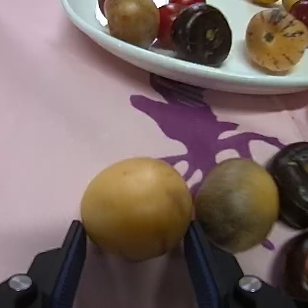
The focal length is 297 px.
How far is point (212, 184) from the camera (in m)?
0.119
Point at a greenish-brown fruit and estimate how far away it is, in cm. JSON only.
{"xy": [236, 202], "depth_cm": 10.9}
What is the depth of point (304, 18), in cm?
18.7
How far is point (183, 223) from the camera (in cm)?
11.0
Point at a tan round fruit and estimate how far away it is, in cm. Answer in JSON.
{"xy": [137, 208], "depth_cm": 10.5}
